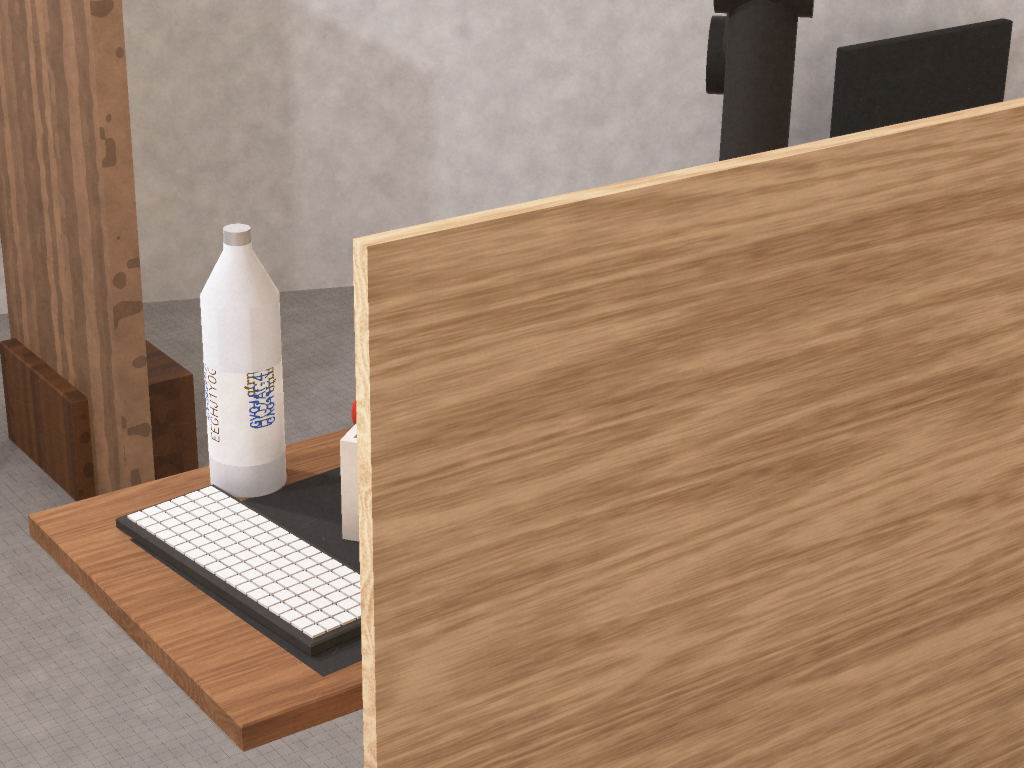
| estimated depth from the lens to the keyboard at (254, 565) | 2.03 m. |
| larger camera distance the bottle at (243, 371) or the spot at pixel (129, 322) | The spot at pixel (129, 322). |
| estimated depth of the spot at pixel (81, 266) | 3.80 m. |
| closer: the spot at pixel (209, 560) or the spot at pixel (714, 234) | The spot at pixel (714, 234). |
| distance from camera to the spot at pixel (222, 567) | 2.02 m. |
